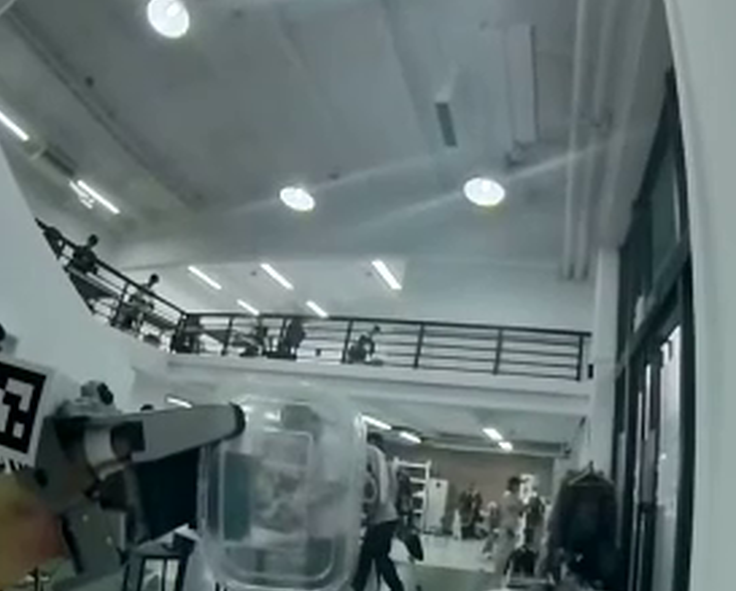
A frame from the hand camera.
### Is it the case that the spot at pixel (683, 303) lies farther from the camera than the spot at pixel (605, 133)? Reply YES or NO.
NO

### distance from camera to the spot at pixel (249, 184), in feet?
approximately 24.6 ft

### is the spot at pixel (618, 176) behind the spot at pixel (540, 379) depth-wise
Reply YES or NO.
NO

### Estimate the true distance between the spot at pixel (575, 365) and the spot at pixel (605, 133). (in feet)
approximately 10.2 ft

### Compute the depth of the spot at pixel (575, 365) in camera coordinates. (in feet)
approximately 16.7 ft

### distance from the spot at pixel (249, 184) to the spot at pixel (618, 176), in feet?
approximately 19.3 ft

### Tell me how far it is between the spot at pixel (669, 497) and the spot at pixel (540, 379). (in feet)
approximately 11.3 ft

